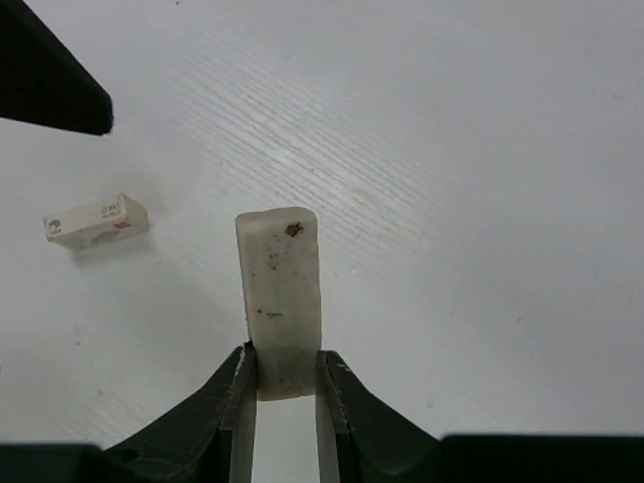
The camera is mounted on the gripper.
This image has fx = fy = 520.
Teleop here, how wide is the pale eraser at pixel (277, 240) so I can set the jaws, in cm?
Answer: 2
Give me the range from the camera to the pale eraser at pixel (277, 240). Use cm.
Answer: 13
